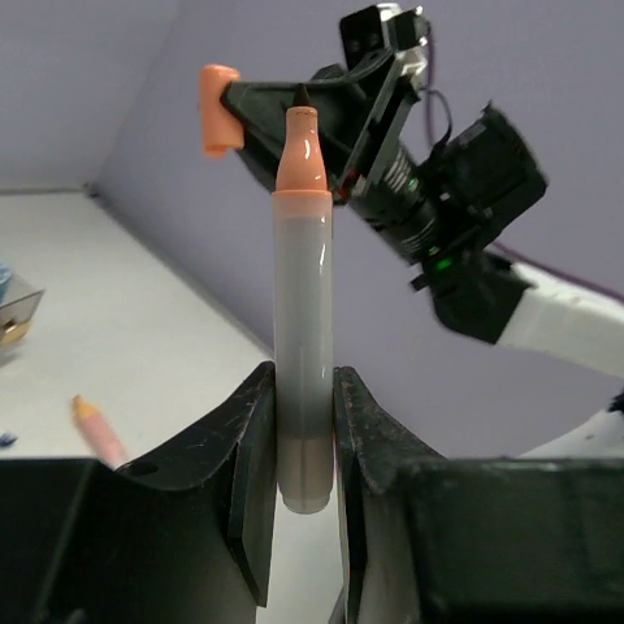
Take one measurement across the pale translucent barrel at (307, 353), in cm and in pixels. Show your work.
Real span ≈ 1.4 cm
Edges: (274, 353), (332, 353)
Apparent span = 332 − 274 = 58 px
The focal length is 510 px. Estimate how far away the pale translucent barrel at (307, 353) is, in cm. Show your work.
Depth = focal length × real span ÷ apparent span = 510 × 1.4 ÷ 58 = 12.3 cm
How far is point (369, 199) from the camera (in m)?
0.341
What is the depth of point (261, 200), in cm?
83.9
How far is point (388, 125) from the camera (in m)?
0.312
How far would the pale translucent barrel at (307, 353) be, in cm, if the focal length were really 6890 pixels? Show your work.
Depth = focal length × real span ÷ apparent span = 6890 × 1.4 ÷ 58 = 166.3 cm
